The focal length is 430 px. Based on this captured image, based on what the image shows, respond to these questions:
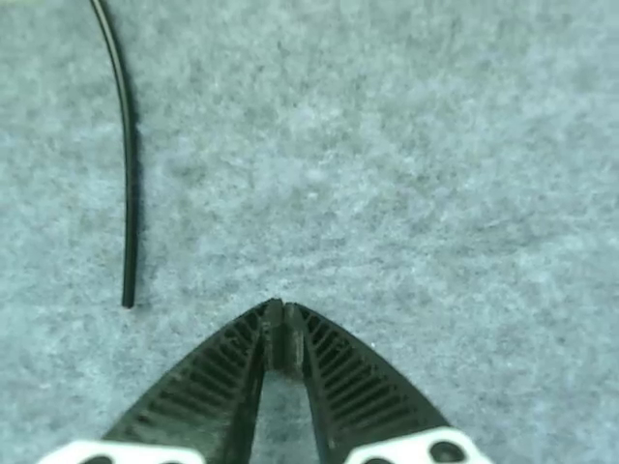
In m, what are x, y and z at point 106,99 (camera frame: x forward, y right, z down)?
(0.125, -0.061, -0.038)

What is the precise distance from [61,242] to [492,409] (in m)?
0.13

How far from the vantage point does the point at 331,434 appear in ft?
0.26

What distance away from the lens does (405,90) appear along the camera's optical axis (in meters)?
0.12

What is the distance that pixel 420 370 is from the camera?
0.12m

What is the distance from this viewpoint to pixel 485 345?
0.12 m

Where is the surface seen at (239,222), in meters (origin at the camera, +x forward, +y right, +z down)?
(0.123, -0.023, -0.003)

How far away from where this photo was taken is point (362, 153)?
0.12 m

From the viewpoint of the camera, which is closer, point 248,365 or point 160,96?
point 248,365

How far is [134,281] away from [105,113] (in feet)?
0.16

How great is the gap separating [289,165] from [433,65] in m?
0.05

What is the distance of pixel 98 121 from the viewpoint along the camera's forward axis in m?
0.12

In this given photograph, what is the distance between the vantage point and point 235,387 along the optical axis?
91 mm

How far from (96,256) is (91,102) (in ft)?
0.14

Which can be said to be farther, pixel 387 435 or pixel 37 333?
pixel 37 333

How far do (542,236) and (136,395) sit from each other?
0.12 metres

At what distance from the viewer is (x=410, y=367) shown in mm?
121

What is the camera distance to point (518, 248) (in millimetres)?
119

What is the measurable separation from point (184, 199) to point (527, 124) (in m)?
0.10

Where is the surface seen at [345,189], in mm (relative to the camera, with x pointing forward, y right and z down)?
(122, 7, -12)

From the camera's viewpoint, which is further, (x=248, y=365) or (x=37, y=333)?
(x=37, y=333)
